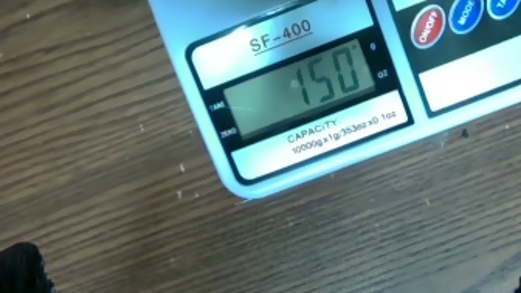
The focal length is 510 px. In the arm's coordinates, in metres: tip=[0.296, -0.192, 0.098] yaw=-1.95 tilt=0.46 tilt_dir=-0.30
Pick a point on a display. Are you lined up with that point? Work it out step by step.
Display: at (329, 78)
Going straight down, the gripper lands at: (302, 188)
Offset right in the image ≈ 0.010 m
Offset up in the image ≈ 0.040 m
Image right, in the arm's axes = (cos(yaw), sin(yaw)) = (cos(-1.95), sin(-1.95)) = (-0.370, -0.929)
Image up, in the arm's axes = (-sin(yaw), cos(yaw)) = (0.929, -0.370)
Move = offset right · image right + offset up · image up = 0.010 · (-0.370, -0.929) + 0.040 · (0.929, -0.370) = (0.033, -0.024) m
Goal = tip + move = (0.296, -0.192) + (0.033, -0.024) = (0.329, -0.216) m
Distance to move = √(0.033² + (-0.024)²) = 0.041 m
Lined up (within 0.02 m)? 0.041 ≥ 0.02, so no
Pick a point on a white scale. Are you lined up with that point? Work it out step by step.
White scale: at (357, 39)
Going straight down, the gripper lands at: (302, 188)
Offset right in the image ≈ 0.019 m
Offset up in the image ≈ 0.054 m
Image right, in the arm's axes = (cos(yaw), sin(yaw)) = (cos(-1.95), sin(-1.95)) = (-0.370, -0.929)
Image up, in the arm's axes = (-sin(yaw), cos(yaw)) = (0.929, -0.370)
Move = offset right · image right + offset up · image up = 0.019 · (-0.370, -0.929) + 0.054 · (0.929, -0.370) = (0.043, -0.038) m
Goal = tip + move = (0.296, -0.192) + (0.043, -0.038) = (0.339, -0.230) m
Distance to move = √(0.043² + (-0.038)²) = 0.057 m
Lined up (within 0.02 m)? 0.057 ≥ 0.02, so no
